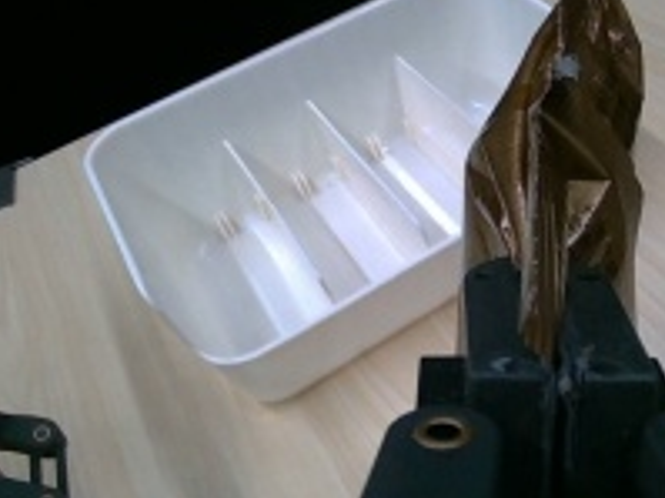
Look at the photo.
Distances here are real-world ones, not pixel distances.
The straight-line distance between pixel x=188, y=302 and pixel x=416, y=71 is 0.174 meters.
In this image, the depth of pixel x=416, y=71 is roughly 0.403 meters.
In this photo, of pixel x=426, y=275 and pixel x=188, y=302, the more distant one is pixel x=188, y=302.
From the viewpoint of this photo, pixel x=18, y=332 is 0.445 meters away.
